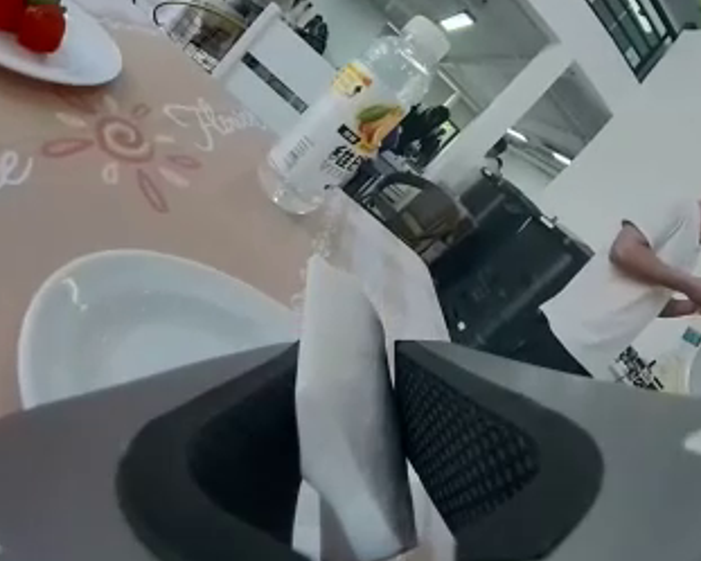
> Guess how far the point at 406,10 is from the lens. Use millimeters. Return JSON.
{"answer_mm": 3630}
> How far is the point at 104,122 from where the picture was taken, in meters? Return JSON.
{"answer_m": 0.172}
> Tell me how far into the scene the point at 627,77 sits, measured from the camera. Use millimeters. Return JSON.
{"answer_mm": 2303}
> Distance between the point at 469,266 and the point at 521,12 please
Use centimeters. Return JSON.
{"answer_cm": 248.7}
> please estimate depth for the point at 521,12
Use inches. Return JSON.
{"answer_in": 89.9}
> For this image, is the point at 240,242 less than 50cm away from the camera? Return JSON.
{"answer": true}
